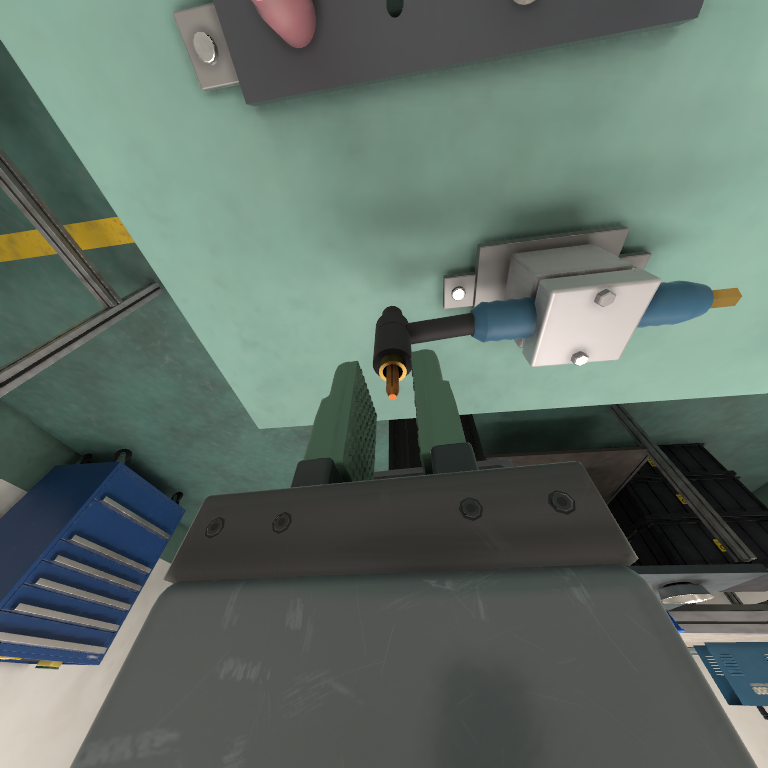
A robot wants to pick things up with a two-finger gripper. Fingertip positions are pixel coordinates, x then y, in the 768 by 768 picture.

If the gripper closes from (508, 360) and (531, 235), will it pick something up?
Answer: Yes

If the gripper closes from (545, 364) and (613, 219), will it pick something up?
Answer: Yes

